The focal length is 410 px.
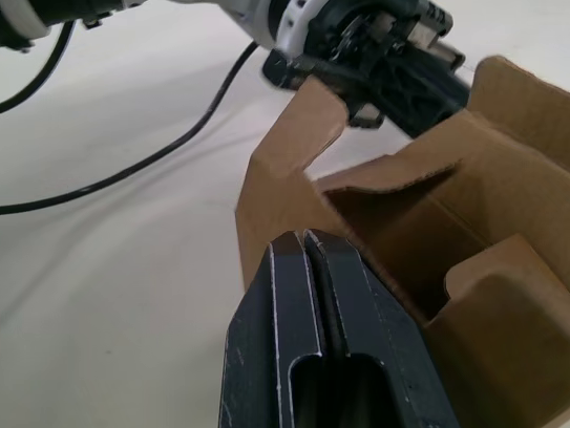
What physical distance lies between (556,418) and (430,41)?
155 mm

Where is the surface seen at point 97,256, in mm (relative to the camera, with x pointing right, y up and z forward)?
(-100, -22, 215)

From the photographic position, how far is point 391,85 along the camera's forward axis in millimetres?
166

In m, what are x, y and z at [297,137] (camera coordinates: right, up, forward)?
(0.003, 0.021, 0.115)

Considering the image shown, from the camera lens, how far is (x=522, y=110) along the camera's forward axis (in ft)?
0.362

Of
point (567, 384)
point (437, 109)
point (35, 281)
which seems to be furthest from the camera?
point (35, 281)

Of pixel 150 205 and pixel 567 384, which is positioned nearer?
pixel 567 384

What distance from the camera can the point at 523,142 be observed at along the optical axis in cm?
11.1

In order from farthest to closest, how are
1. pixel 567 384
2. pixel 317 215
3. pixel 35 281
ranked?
pixel 35 281 > pixel 317 215 > pixel 567 384

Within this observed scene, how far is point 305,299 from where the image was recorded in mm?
66

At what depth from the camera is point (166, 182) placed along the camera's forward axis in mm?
250

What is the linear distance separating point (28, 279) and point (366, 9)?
20.6 centimetres

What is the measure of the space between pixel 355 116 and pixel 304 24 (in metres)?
0.045

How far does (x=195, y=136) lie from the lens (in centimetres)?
27.6

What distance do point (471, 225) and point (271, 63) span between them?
88 millimetres

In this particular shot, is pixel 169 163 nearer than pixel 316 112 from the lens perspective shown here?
No

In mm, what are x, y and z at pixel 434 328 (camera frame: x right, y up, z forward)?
(28, -21, 77)

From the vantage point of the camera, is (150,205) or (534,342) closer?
(534,342)

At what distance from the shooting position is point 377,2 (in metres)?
0.164

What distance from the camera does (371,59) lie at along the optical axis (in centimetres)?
16.9

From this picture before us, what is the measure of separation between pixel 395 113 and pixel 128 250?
148 mm

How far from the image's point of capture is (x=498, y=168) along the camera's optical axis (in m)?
0.115

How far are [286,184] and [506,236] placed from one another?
60 millimetres
